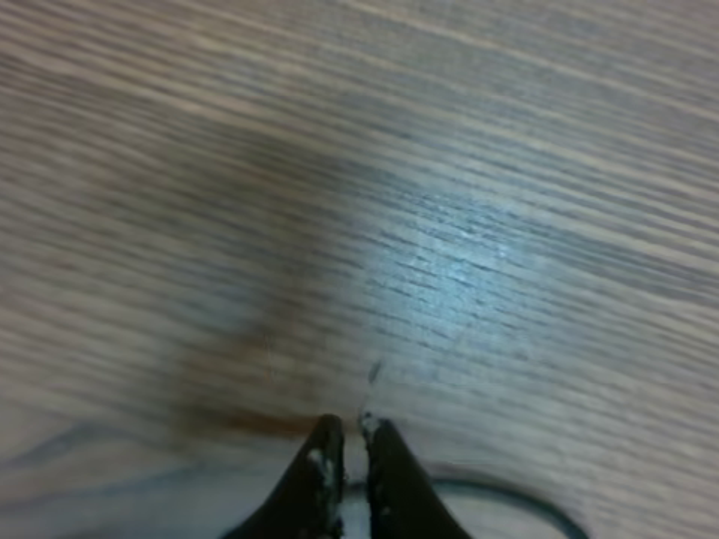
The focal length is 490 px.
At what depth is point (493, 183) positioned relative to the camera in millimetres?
141

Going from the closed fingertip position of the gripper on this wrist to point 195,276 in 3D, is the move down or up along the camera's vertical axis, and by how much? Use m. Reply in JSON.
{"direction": "up", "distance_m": 0.032}

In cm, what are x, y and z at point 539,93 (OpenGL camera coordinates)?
(5.3, 5.2, -14.3)

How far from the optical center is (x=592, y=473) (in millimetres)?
142

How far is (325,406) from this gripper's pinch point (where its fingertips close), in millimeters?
44

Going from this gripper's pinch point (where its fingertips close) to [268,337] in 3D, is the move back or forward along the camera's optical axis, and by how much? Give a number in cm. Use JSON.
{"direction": "forward", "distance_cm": 4.2}

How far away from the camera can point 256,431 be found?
137 mm

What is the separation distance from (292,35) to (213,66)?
24mm

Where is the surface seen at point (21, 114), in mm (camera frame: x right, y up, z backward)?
(-94, 43, -134)

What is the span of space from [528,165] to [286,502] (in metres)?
0.116

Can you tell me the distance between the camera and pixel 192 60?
0.450ft

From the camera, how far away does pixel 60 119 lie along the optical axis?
5.31 inches

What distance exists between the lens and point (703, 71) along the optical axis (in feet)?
0.478

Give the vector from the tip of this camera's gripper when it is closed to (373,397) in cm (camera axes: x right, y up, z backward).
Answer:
(0.5, -0.2, -4.3)

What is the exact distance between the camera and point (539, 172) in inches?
5.60

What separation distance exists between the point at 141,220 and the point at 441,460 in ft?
0.357

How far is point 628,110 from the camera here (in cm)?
14.4

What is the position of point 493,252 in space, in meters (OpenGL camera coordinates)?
(0.039, 0.005, -0.141)

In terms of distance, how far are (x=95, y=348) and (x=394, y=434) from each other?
0.095 meters

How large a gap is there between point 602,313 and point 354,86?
98mm

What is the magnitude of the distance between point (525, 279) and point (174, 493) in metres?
0.117

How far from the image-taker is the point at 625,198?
0.144m
